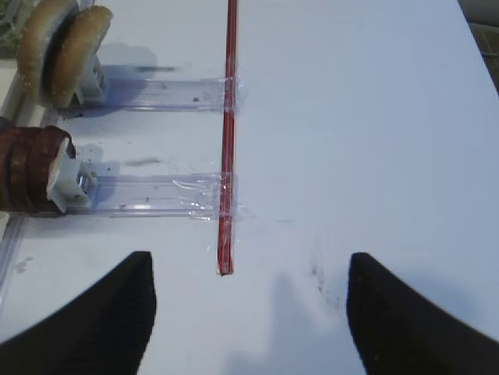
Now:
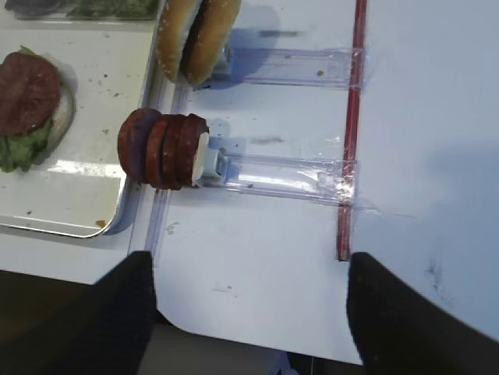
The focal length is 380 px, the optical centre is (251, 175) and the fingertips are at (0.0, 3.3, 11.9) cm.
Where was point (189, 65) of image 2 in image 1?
[53, 78]
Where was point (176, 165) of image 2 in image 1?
[28, 175]
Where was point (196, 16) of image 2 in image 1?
[60, 25]
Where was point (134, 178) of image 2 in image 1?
out of view
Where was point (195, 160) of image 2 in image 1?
[51, 169]
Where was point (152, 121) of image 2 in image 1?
[2, 128]
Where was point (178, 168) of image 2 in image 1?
[30, 178]
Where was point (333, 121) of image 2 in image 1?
[209, 141]
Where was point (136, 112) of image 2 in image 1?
out of view
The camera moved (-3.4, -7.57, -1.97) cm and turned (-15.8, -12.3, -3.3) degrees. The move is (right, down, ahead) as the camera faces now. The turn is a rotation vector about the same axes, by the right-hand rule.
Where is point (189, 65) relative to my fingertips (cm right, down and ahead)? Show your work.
In image 1: (53, 78)
Lens distortion: small
With the camera's turn undone = (53, 78) rotated by (15.8, 12.3, 3.3) degrees = (141, -41)
Disparity in y = -41 - 65 = -106 px
Pixels from centre = -41 - 175 = -216 px
Depth = (focal length * move down - pixels from centre * move ahead) / disparity = (380 * (-7.57) - (-216) * (-1.97)) / (-106) = (-2876.6 - 425.52) / (-106) = -3302.12 / (-106) = 31.2 cm
Right of the camera = (x - centre x) * depth / focal length = (189 - 251) * 31.2 / 380 = -5.1 cm
Down from the camera = (y - centre y) * depth / focal length = (65 - 175) * 31.2 / 380 = -9.0 cm
From the fingertips = (right, down, depth) - fingertips = (-5.1, -9.0, 31.2) - (0.0, 3.3, 11.9) = (-5.1, -12.3, 19.3) cm
Is that point where the fingertips would close? no
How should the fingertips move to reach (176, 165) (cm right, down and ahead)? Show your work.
In image 1: (28, 175)
Lens distortion: small
With the camera's turn undone = (28, 175) rotated by (15.8, 12.3, 3.3) degrees = (124, 62)
Disparity in y = 62 - 165 = -103 px
Pixels from centre = 62 - 175 = -113 px
Depth = (focal length * move down - pixels from centre * move ahead) / disparity = (380 * (-7.57) - (-113) * (-1.97)) / (-103) = (-2876.6 - 222.61) / (-103) = -3099.21 / (-103) = 30.1 cm
Right of the camera = (x - centre x) * depth / focal length = (176 - 251) * 30.1 / 380 = -5.9 cm
Down from the camera = (y - centre y) * depth / focal length = (165 - 175) * 30.1 / 380 = -0.8 cm
From the fingertips = (right, down, depth) - fingertips = (-5.9, -0.8, 30.1) - (0.0, 3.3, 11.9) = (-5.9, -4.1, 18.2) cm
Is that point where the fingertips would close? no
